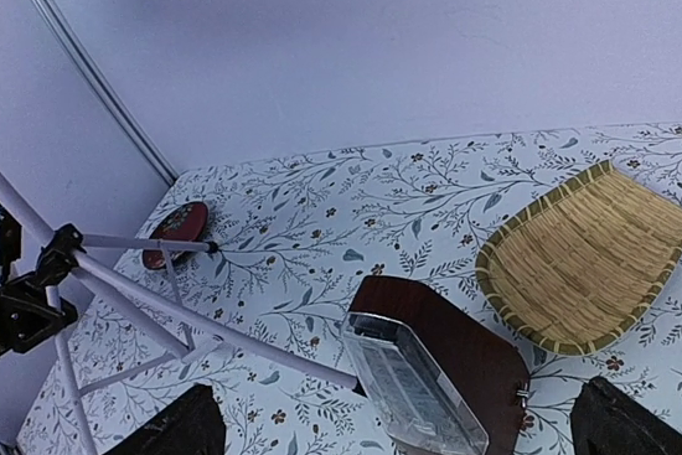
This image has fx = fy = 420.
Operator: Fingertip proximity: the dark brown metronome at <444, 382> or the woven straw tray at <573, 268>?
Options: the woven straw tray | the dark brown metronome
Robot: the dark brown metronome
